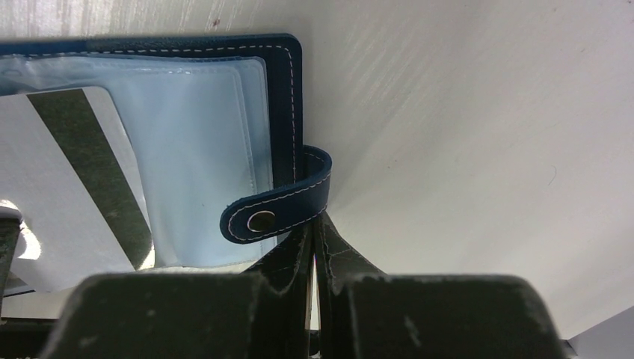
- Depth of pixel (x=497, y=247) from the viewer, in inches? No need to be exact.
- 8 in
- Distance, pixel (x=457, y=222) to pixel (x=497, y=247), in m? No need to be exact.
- 0.05 m
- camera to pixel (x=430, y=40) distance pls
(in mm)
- 109 mm
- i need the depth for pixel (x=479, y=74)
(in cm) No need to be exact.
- 12 cm
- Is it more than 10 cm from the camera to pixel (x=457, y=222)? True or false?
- True
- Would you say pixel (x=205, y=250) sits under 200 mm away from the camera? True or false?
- True
